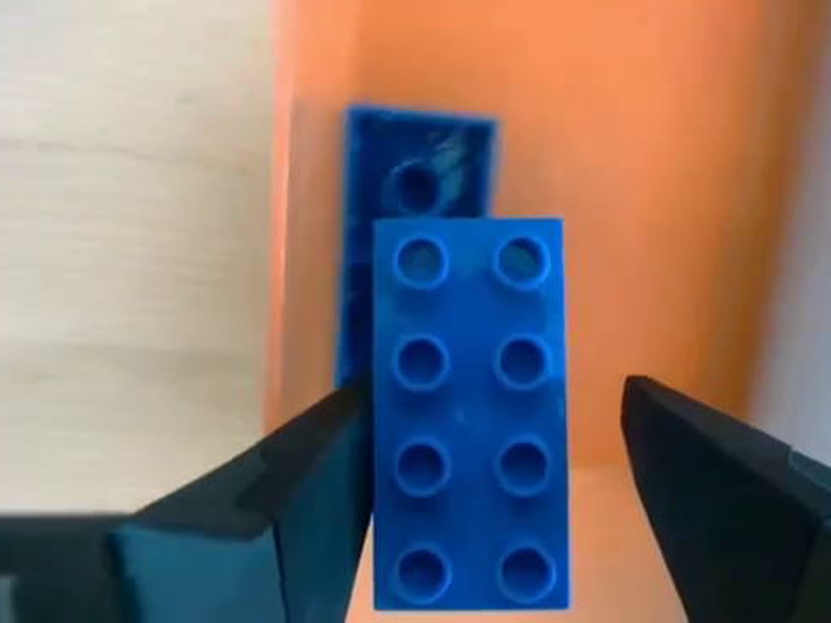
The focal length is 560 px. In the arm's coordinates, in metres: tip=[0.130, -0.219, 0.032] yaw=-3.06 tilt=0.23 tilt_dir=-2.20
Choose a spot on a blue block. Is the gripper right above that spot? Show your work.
Blue block: at (470, 412)
Spot straight below the gripper: (505, 406)
Error right in the image ~ -0.011 m
Error up in the image ~ 0.006 m
Image right, in the arm's axes = (cos(yaw), sin(yaw)) = (cos(-3.06), sin(-3.06)) = (-0.997, -0.082)
Image up, in the arm's axes = (-sin(yaw), cos(yaw)) = (0.082, -0.997)
Move = error right * image right + error up * image up = -0.011 * (-0.997, -0.082) + 0.006 * (0.082, -0.997) = (0.011, -0.005) m
New position = tip + move = (0.130, -0.219) + (0.011, -0.005) = (0.141, -0.224) m
Distance to move = sqrt(0.011**2 + (-0.005)**2) = 0.012 m
Lined up (within 0.02 m)? 0.012 < 0.02, so yes
